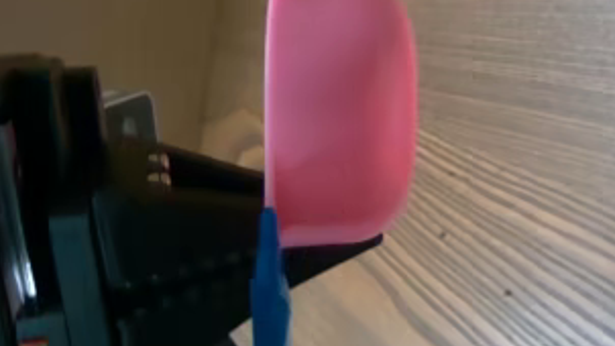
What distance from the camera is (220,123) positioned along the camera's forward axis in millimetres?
761

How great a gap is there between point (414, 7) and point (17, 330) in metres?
0.352

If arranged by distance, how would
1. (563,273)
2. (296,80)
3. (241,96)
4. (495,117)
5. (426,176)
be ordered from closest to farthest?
(296,80) < (563,273) < (495,117) < (426,176) < (241,96)

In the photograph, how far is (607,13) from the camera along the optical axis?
0.300 metres

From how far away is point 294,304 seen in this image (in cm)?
58.4

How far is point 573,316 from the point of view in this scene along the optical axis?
312 mm

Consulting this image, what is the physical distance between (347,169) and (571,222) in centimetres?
20.9

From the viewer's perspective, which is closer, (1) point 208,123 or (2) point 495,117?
(2) point 495,117

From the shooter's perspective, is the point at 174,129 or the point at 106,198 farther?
the point at 174,129

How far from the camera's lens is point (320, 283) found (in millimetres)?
542

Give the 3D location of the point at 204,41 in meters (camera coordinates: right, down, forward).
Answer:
(-0.119, -0.153, 0.784)

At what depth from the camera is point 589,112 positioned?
12.12 inches

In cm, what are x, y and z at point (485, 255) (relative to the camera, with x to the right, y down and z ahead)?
(10.1, 4.7, 36.8)

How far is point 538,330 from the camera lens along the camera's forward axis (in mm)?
330

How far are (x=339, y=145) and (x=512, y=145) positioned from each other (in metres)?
0.235

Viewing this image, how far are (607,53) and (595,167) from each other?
0.053 m

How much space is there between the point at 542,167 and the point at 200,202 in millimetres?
231

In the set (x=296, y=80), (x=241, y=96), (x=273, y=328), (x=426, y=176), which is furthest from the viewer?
(x=241, y=96)

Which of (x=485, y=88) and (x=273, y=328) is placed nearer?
(x=273, y=328)

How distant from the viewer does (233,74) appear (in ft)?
2.401

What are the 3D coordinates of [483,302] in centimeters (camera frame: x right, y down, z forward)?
(10.0, 7.3, 36.8)

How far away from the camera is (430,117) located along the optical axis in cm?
41.7

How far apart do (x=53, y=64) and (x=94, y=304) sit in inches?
2.33
